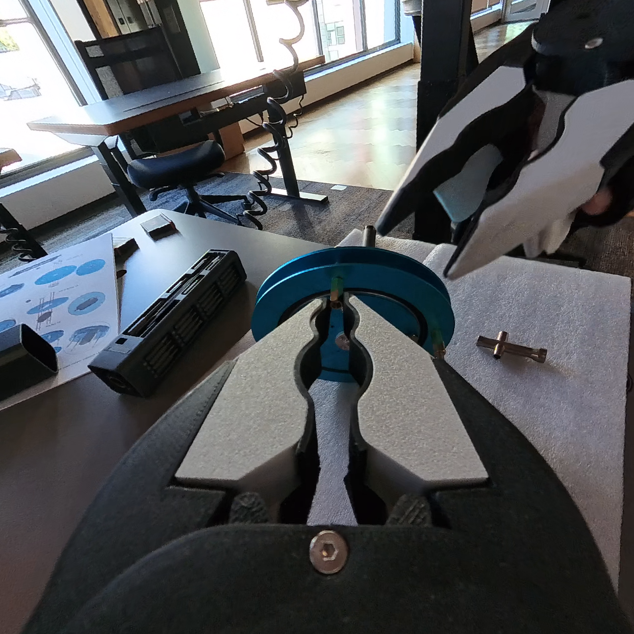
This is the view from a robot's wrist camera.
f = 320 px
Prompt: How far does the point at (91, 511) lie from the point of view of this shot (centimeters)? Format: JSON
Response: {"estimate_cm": 6.1}

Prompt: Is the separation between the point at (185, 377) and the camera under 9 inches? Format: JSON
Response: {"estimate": false}

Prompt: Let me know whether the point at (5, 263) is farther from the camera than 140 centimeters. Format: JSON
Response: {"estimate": true}

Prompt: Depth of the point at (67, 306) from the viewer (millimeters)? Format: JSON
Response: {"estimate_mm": 401}

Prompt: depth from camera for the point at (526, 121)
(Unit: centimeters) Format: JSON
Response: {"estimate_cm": 15.3}

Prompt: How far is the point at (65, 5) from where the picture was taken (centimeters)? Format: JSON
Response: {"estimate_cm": 230.7}

